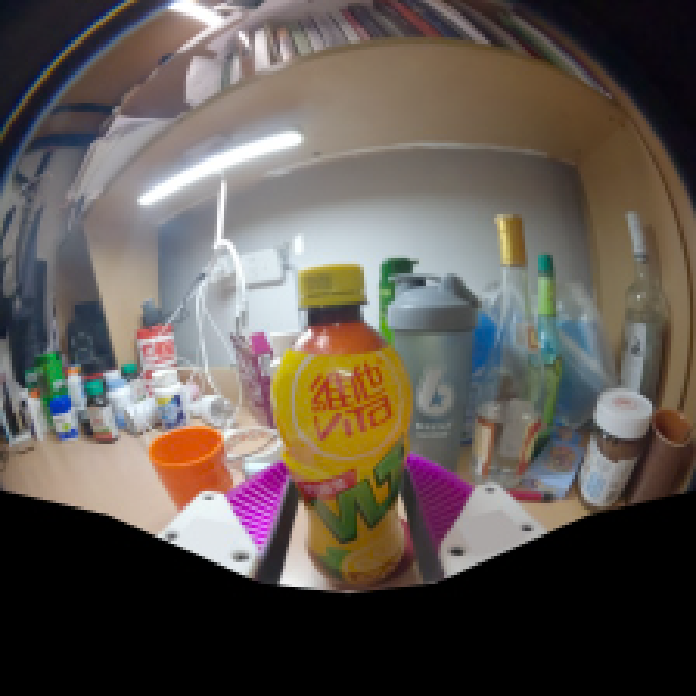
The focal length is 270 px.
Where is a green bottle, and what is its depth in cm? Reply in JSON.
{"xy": [393, 265], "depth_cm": 32.9}
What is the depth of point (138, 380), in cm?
46.7
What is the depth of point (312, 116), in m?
0.253
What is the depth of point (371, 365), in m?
0.094
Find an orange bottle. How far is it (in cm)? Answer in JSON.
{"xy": [343, 396], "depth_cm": 9.0}
